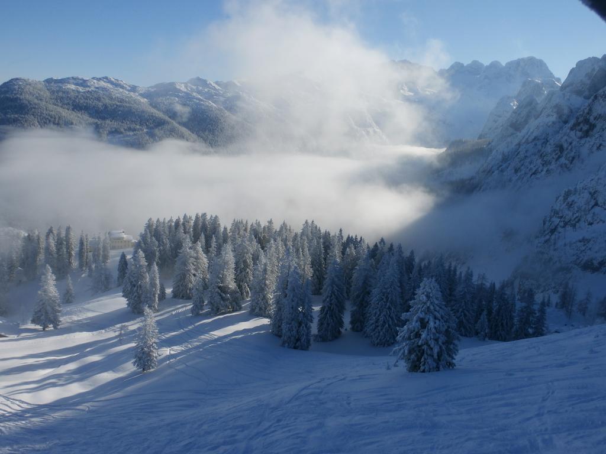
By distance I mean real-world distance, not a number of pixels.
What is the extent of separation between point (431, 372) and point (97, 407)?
21591 millimetres

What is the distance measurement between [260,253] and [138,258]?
2042 centimetres

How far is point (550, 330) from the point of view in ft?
216

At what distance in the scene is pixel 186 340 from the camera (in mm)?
40750

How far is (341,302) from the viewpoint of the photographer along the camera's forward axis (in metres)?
48.7

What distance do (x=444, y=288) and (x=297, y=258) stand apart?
75.6 ft

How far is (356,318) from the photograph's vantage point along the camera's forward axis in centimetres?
5166

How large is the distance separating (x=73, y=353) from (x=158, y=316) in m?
13.1

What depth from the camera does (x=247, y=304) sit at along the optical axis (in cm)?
5834

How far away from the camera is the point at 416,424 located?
42.8 ft

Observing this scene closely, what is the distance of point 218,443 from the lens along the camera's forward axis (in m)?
14.7

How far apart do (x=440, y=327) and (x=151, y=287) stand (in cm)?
4783

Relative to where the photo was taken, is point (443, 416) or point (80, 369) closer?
point (443, 416)

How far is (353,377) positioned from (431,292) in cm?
656

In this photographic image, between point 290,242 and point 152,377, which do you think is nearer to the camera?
point 152,377

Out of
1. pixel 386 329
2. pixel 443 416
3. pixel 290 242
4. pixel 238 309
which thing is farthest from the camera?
pixel 290 242

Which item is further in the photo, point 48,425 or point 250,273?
point 250,273

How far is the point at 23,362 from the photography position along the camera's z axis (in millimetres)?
35500

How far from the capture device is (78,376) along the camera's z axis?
105ft

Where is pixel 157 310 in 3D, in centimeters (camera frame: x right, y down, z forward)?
(-2232, 1277, 5681)

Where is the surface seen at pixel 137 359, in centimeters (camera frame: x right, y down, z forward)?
(-1449, 1160, 3228)

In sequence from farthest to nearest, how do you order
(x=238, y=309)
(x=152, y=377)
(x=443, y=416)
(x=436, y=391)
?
(x=238, y=309) > (x=152, y=377) > (x=436, y=391) > (x=443, y=416)

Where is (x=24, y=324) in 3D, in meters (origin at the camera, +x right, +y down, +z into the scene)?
(-40.97, 14.32, 54.41)
